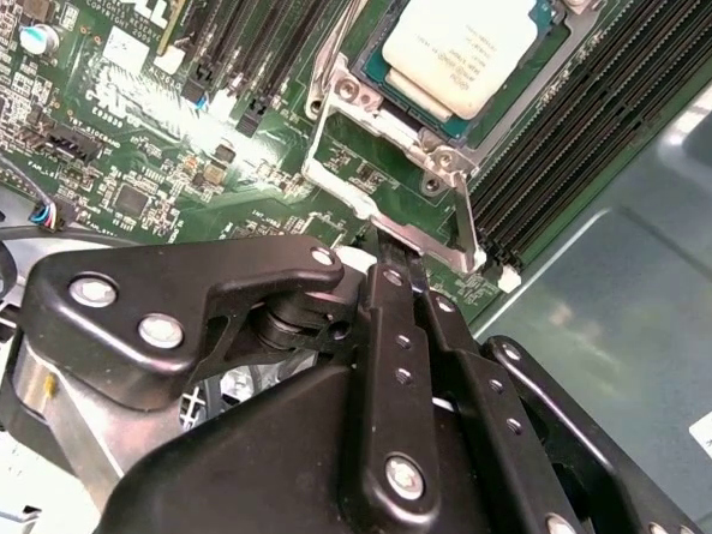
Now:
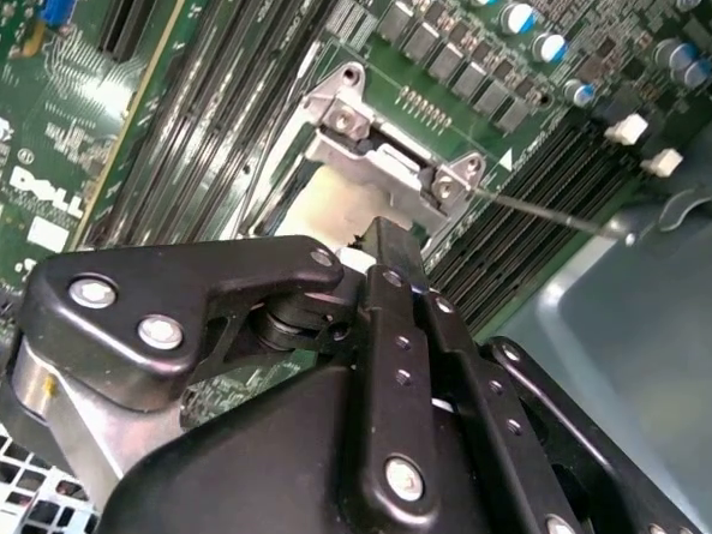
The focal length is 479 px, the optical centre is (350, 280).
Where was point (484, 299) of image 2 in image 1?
[599, 142]
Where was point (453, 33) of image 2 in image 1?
out of view
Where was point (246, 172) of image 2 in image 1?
out of view
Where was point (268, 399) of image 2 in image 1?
on the gripper
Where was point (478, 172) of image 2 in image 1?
out of view
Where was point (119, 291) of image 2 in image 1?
on the gripper
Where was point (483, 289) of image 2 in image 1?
[600, 129]
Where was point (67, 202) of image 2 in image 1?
[151, 6]
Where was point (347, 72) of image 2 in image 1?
out of view
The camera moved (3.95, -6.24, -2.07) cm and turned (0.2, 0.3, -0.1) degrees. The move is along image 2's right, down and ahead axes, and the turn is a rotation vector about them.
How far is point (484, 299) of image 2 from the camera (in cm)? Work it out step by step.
In image 1: (599, 142)
Lens distortion: small
Corrected for the turn = (599, 142) rotated by (-0.2, -0.3, 0.1) degrees = (596, 145)
Parallax in y = 145 - 299 = -154 px
Pixels from centre = 145 - 280 = -135 px
Depth = (focal length * move down - pixels from centre * move ahead) / parallax = (479 * (-6.24) - (-135) * (-2.07)) / (-154) = (-2988.96 - 279.45) / (-154) = -3268.41 / (-154) = 21.2 cm
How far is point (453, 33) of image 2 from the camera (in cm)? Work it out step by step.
In image 1: out of view, so can't triangulate
Estimated depth ~ 15.4 cm
